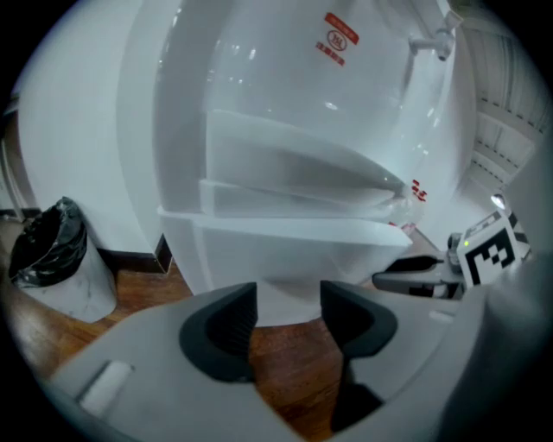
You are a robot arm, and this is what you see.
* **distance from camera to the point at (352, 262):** 5 inches
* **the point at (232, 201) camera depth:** 3 inches
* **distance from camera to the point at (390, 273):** 6 inches
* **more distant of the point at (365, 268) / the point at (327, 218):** The point at (365, 268)
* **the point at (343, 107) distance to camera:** 3 inches
